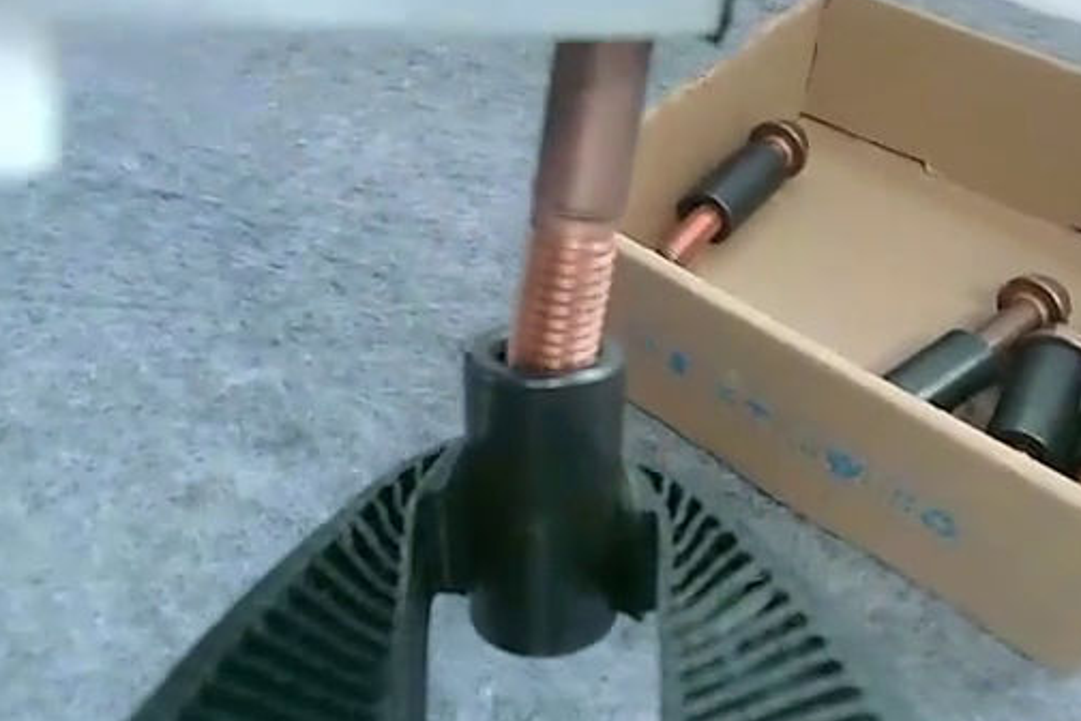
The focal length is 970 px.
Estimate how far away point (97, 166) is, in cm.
31.6
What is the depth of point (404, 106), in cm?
34.9
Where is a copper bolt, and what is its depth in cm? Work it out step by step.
Pixel: (1032, 303)
Endpoints: (979, 326), (1065, 288)
Apparent span = √((1065 − 979)² + (326 − 288)²) = 94 px
Actual span ≈ 2.7 cm
Depth = focal length × actual span / apparent span = 970 × 2.7 / 94 = 27.9 cm
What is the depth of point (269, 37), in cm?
37.9
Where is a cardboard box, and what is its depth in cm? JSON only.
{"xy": [974, 164], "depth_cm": 31.9}
